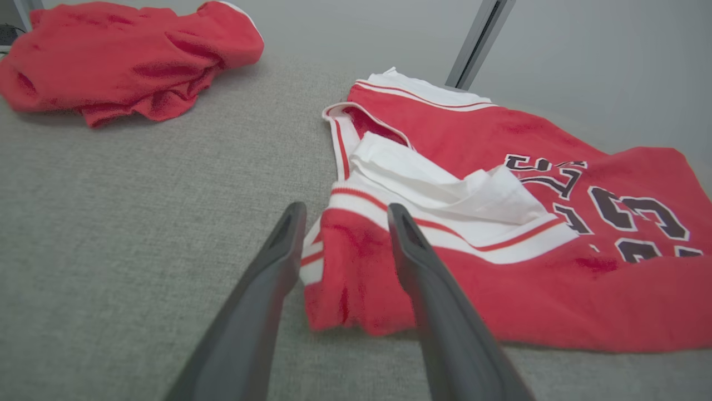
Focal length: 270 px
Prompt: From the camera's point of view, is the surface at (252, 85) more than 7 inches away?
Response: yes

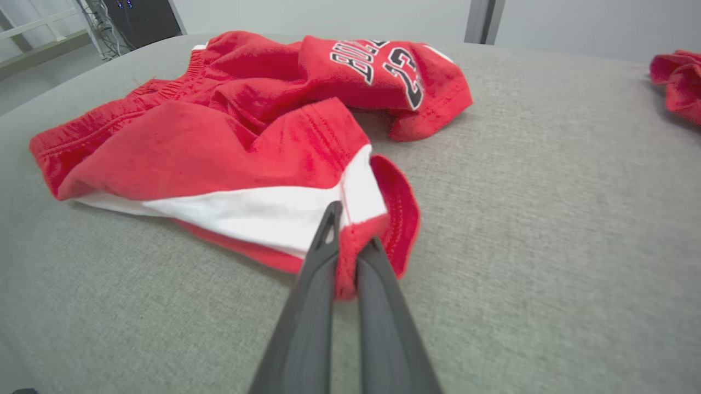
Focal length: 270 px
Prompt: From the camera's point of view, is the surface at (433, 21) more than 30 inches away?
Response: no

